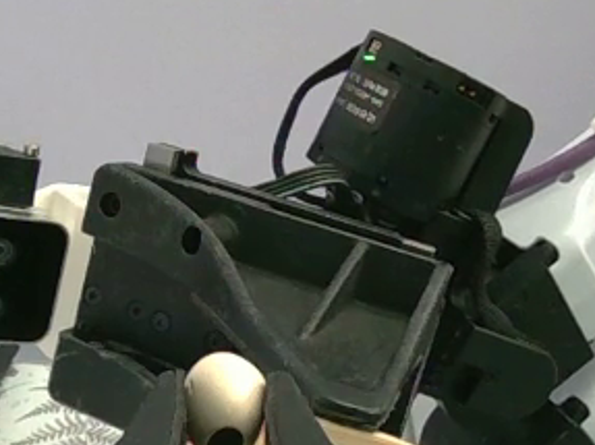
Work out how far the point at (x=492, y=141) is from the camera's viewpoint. The camera depth at the point at (x=492, y=141) is 33.7 cm.
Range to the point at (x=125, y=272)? From the look of it, the point at (x=125, y=272) is 25.6 cm from the camera.
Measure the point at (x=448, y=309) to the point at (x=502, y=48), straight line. Between the point at (x=448, y=309) and the point at (x=502, y=48), the distance is 38.7 cm.
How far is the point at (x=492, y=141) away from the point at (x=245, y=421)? The point at (x=245, y=421) lies at a distance from the point at (x=492, y=141) of about 22.7 cm.
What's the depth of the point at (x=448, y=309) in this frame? In camera coordinates, the point at (x=448, y=309) has a depth of 33.6 cm.
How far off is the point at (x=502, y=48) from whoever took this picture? The point at (x=502, y=48) is at a depth of 67.5 cm.
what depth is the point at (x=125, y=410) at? The point at (x=125, y=410) sits 23.6 cm from the camera.
